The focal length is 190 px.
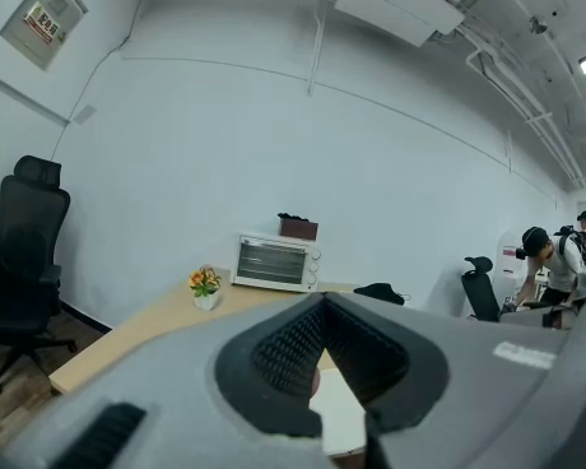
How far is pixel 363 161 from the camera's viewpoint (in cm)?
118.9

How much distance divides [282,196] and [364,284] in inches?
32.07

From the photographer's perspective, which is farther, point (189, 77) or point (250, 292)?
point (189, 77)

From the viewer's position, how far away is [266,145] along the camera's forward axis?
1125 mm

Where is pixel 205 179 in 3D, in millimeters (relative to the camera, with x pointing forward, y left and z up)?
(1113, 543, 325)

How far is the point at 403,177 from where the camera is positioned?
122.7 centimetres

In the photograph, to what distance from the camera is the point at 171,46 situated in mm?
967

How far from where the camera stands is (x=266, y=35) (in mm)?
1025

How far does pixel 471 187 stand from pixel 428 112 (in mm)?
823

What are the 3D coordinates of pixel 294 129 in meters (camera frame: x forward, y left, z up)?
(1.129, -0.001, 0.679)

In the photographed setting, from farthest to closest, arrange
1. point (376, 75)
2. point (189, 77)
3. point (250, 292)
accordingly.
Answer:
point (376, 75)
point (189, 77)
point (250, 292)

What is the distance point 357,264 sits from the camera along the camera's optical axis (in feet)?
4.10

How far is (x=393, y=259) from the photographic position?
1.27 meters

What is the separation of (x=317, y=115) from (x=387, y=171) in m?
0.64

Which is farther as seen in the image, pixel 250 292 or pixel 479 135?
pixel 479 135

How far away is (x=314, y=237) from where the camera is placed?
3.447ft

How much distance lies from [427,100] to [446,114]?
0.25 meters

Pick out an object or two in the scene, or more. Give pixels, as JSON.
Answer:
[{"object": "notebook", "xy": [340, 412]}]
